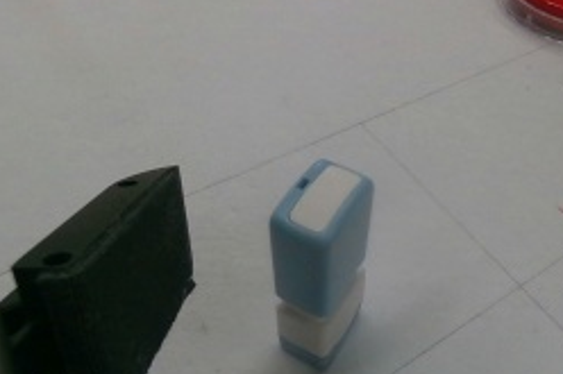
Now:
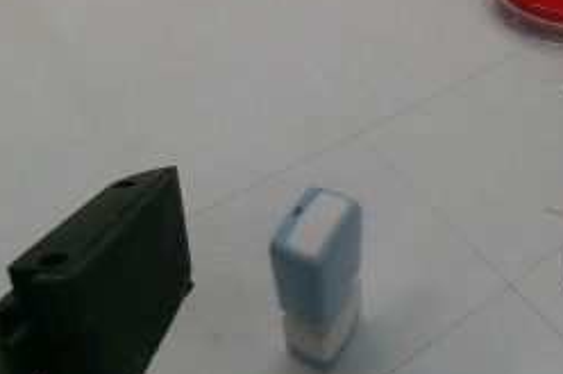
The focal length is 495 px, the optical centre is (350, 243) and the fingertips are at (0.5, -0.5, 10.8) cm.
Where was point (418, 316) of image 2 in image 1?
[423, 315]
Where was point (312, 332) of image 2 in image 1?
[310, 323]
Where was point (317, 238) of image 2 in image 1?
[324, 214]
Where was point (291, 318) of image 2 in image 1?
[288, 305]
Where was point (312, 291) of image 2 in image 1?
[314, 274]
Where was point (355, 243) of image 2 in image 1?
[364, 224]
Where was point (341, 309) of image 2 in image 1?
[343, 300]
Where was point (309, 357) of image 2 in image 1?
[305, 352]
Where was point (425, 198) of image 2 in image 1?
[433, 191]
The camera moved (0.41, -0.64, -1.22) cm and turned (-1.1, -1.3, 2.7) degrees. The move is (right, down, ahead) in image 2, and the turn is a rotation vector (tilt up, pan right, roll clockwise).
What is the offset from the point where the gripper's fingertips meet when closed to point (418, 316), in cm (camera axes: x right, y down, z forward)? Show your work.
Same point in image 1: (423, 315)
Lens distortion: small
With the camera's turn undone = (423, 315) rotated by (1.1, 1.3, -2.7) degrees = (437, 302)
Shift in x = 437 - 418 = 19 px
Pixels from centre = 437 - 350 = 87 px
Depth = (focal length * move right - pixels from centre * move ahead) / shift = (495 * 0.41 - 87 * (-1.22)) / 19 = (202.95 - (-106.14)) / 19 = 309.09 / 19 = 16.3 cm
Right of the camera = (x - centre x) * depth / focal length = (418 - 350) * 16.3 / 495 = 2.2 cm
Down from the camera = (y - centre y) * depth / focal length = (316 - 243) * 16.3 / 495 = 2.4 cm
From the fingertips = (right, down, depth) - fingertips = (2.2, 2.4, 16.3) - (0.5, -0.5, 10.8) = (1.7, 2.9, 5.5) cm
Between the fingers? no
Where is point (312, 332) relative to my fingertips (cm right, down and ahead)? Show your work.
Same point in image 1: (310, 323)
Lens distortion: small
With the camera's turn undone = (310, 323) rotated by (1.1, 1.3, -2.7) degrees = (325, 315)
Shift in y = 315 - 332 = -17 px
Pixels from centre = 315 - 243 = 72 px
Depth = (focal length * move down - pixels from centre * move ahead) / shift = (495 * (-0.64) - 72 * (-1.22)) / (-17) = (-316.8 - (-87.84)) / (-17) = -228.96 / (-17) = 13.5 cm
Right of the camera = (x - centre x) * depth / focal length = (312 - 350) * 13.5 / 495 = -1.0 cm
Down from the camera = (y - centre y) * depth / focal length = (332 - 243) * 13.5 / 495 = 2.4 cm
From the fingertips = (right, down, depth) - fingertips = (-1.0, 2.4, 13.5) - (0.5, -0.5, 10.8) = (-1.5, 2.9, 2.7) cm
Between the fingers? no
